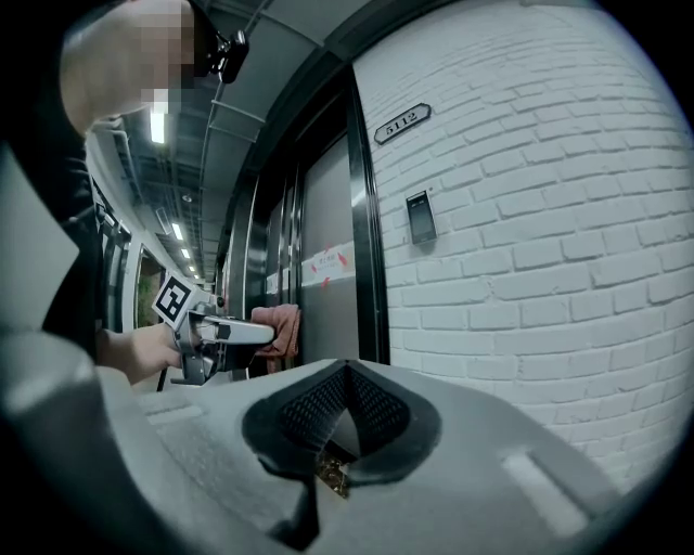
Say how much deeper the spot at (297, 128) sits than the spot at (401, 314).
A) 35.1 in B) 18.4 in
A
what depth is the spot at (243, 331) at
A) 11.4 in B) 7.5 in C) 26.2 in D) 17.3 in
B
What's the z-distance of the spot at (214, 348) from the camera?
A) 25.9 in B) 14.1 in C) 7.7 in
C
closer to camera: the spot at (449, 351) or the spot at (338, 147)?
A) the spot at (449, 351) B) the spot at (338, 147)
A
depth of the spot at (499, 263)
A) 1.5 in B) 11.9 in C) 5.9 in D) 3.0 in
B
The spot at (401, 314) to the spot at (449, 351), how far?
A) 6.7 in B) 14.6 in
A
